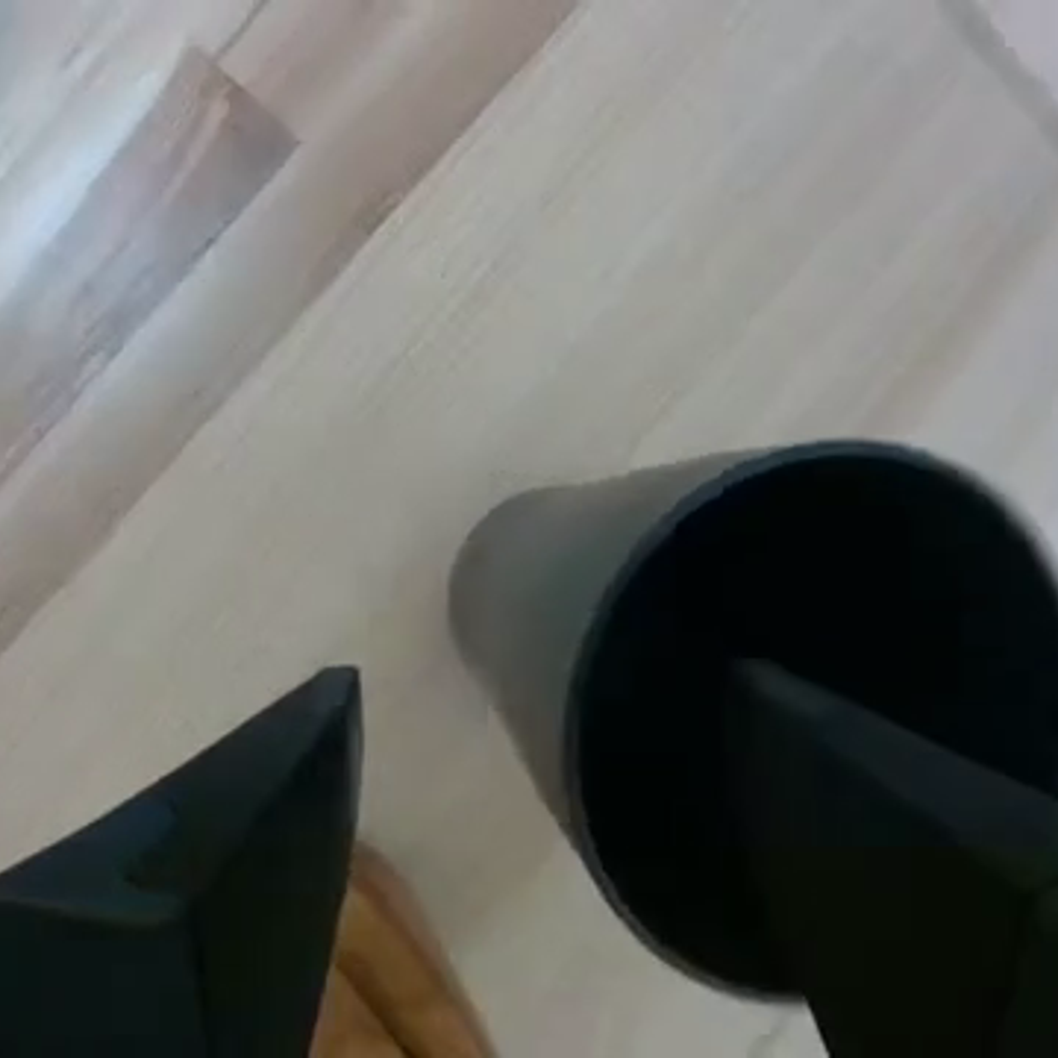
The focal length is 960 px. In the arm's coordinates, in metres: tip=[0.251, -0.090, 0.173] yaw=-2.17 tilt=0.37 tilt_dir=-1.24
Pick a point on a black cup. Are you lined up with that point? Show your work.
Black cup: pixel (853, 574)
Spot straight below the gripper: (367, 585)
Error right in the image ≈ 0.074 m
Error up in the image ≈ 0.009 m
Image right, in the arm's axes = (cos(yaw), sin(yaw)) = (cos(-2.17), sin(-2.17)) = (-0.564, -0.826)
Image up, in the arm's axes = (-sin(yaw), cos(yaw)) = (0.826, -0.564)
Move = error right · image right + error up · image up = 0.074 · (-0.564, -0.826) + 0.009 · (0.826, -0.564) = (-0.034, -0.066) m
Goal = tip + move = (0.251, -0.090) + (-0.034, -0.066) = (0.217, -0.156) m
Distance to move = √((-0.034)² + (-0.066)²) = 0.074 m
Lined up (within 0.02 m)? 0.074 ≥ 0.02, so no
